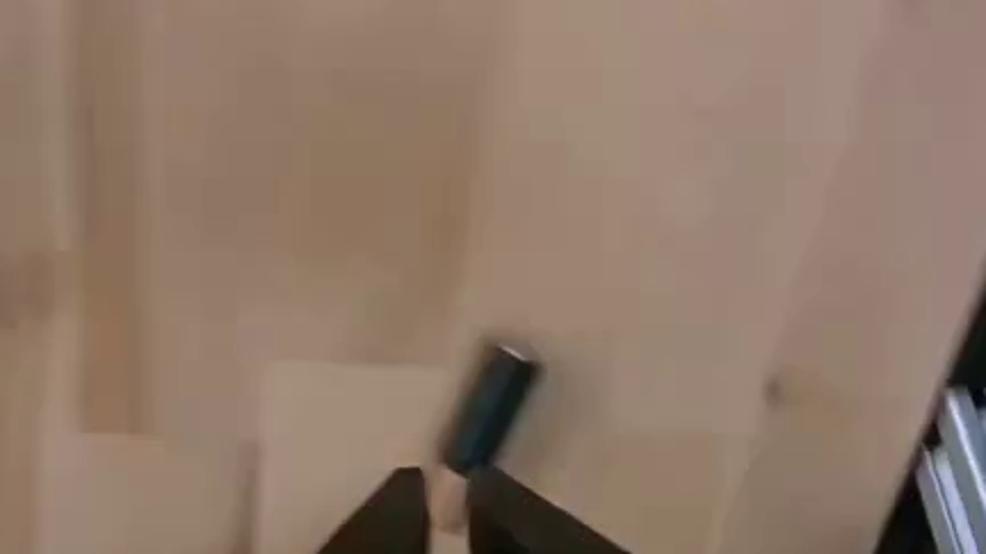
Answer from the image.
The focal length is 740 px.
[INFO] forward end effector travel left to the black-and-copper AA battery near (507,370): 73 millimeters
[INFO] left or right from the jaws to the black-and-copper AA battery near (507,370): right
